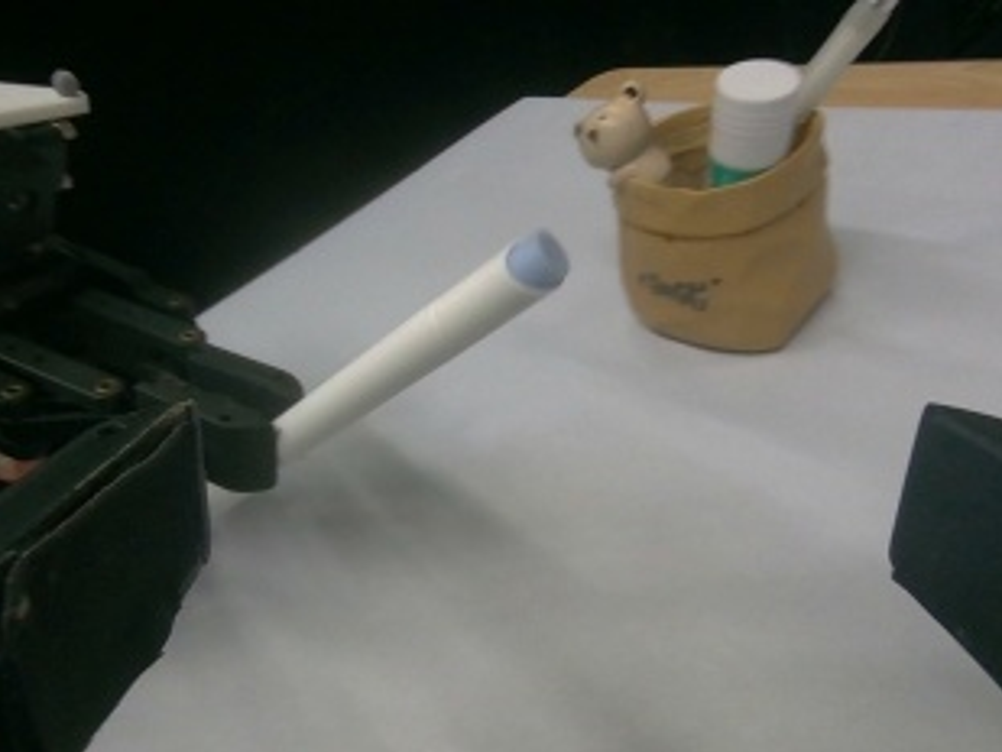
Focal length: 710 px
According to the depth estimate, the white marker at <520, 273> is 0.139 m from the camera.
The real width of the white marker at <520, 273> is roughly 0.012 m.
